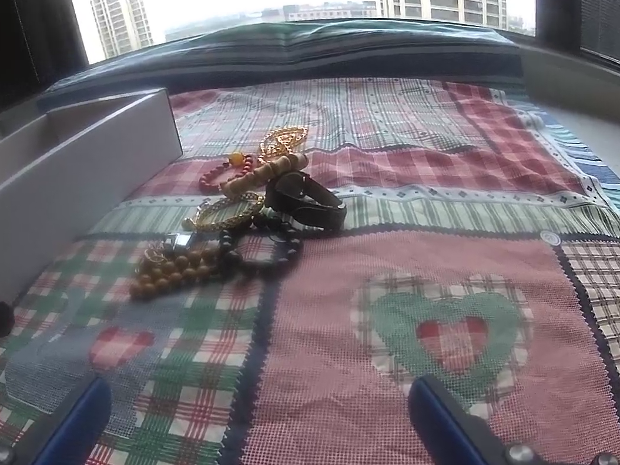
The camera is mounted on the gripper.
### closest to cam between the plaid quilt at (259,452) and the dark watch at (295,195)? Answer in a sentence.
Between the plaid quilt at (259,452) and the dark watch at (295,195), the one closer to the camera is the plaid quilt.

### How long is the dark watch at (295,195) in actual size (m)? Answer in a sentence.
The span of the dark watch at (295,195) along its longest direction is 0.071 m.

